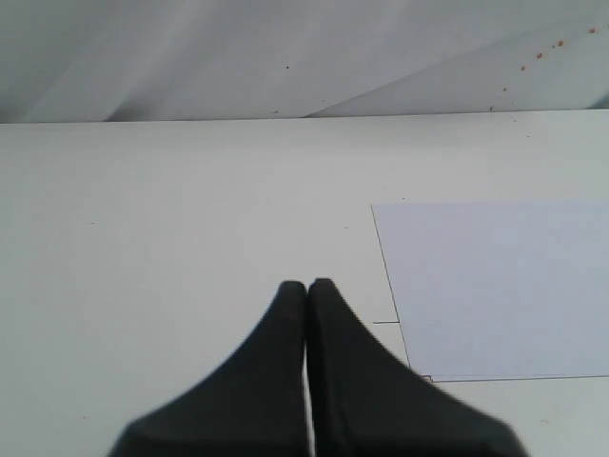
i need the depth for the paper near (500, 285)
1: 39.2 cm
2: 74.1 cm
Answer: 1: 39.2 cm
does the tool need to go right to center on the paper
1: No
2: Yes
Answer: 2: Yes
